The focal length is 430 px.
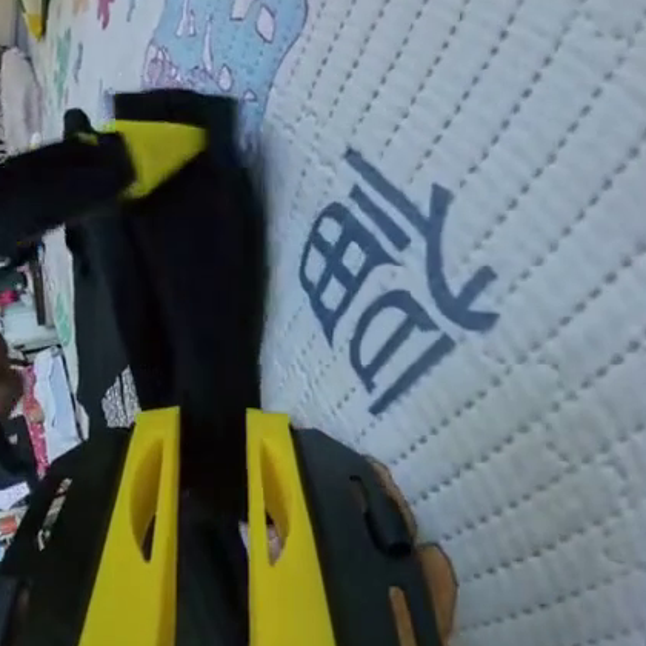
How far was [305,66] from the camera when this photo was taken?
0.125m

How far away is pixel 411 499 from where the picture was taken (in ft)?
0.345

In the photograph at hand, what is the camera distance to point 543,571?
7.6 cm

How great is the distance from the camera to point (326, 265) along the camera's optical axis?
0.128m

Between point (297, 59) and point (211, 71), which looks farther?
point (211, 71)

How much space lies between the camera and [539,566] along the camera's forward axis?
0.077 meters

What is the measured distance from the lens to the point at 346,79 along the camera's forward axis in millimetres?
113

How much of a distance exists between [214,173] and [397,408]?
0.098 meters

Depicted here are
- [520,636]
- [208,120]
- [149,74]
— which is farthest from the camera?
[149,74]

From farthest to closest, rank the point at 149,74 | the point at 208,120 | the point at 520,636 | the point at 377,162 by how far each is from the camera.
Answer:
the point at 149,74 > the point at 208,120 > the point at 377,162 > the point at 520,636

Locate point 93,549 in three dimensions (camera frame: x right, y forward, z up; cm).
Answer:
(-4.1, 6.2, -4.0)

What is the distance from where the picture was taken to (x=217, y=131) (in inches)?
5.68

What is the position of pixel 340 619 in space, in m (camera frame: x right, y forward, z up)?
(0.005, 0.060, -0.048)

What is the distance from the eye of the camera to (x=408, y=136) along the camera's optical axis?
101 mm

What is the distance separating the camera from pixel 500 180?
85mm

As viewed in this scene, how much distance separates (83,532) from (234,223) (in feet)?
0.358

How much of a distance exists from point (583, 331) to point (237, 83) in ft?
0.467

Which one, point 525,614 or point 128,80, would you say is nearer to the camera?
point 525,614

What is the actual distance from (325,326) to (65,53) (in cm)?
61.1

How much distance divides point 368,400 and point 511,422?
4.2cm

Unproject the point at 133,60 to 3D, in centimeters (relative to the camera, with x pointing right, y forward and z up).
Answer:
(-11.2, 24.7, 18.1)

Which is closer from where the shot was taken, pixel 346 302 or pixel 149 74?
pixel 346 302
